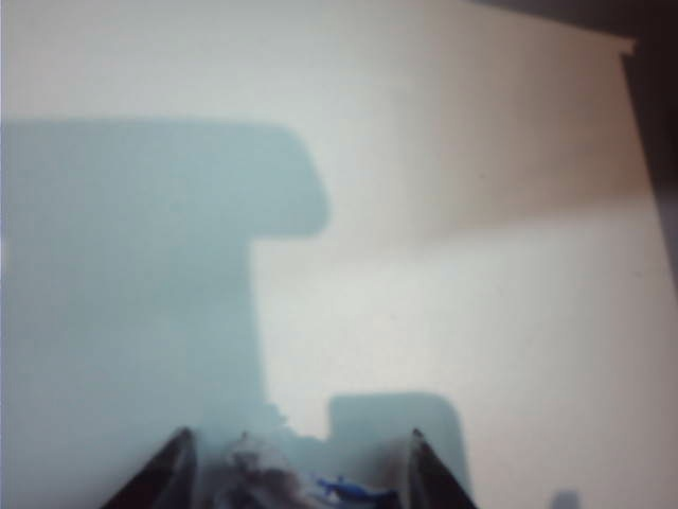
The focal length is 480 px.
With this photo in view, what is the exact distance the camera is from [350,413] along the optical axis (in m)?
0.112

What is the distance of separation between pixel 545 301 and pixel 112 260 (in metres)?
0.104

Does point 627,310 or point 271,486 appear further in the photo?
point 627,310

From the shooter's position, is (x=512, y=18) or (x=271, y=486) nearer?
(x=271, y=486)

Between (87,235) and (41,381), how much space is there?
0.033 m

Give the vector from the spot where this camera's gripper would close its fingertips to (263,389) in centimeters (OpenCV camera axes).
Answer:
(-1.0, -0.7, 1.6)

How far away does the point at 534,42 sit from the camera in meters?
0.126

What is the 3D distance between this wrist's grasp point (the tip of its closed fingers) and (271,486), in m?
0.012

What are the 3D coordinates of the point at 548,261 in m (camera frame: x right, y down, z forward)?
(0.050, 0.001, 0.121)

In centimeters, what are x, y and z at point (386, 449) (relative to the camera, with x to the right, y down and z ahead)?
(0.9, 4.5, 11.2)

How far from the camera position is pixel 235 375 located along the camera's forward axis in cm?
11.1

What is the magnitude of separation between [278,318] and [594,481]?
86 millimetres

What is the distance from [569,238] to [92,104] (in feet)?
0.395

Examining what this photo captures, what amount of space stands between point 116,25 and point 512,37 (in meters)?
0.099

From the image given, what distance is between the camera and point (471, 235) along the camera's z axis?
119mm

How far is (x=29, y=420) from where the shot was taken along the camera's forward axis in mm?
106

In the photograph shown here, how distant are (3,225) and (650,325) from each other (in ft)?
0.513

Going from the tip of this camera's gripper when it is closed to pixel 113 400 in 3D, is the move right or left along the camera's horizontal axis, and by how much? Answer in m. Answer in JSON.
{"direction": "left", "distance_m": 0.043}

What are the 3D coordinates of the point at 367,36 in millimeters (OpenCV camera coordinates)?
(5, -55, 122)

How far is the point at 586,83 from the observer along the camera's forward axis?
127 millimetres

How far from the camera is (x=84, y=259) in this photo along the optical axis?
0.110 metres

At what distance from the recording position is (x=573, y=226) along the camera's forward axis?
0.122 meters

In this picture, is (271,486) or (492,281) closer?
(271,486)

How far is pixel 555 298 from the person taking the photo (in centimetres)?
12.0
